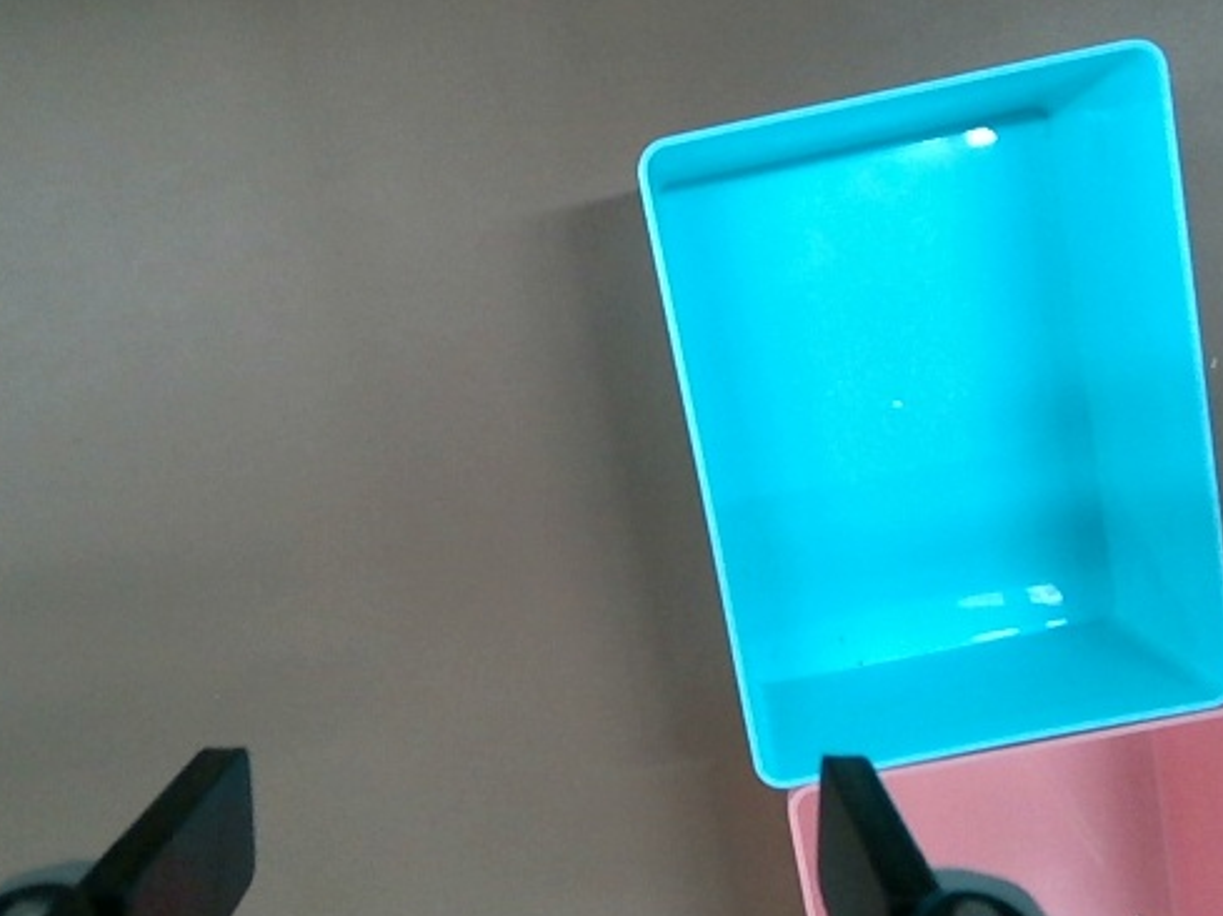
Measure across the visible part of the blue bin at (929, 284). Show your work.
Physical size ≈ 25.4 cm
Edges: (698, 466), (1201, 368)
Size in the image = √((1201 − 698)² + (466 − 368)²) = 512 px
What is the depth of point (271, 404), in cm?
54.8
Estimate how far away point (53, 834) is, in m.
0.585
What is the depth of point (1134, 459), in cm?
51.3
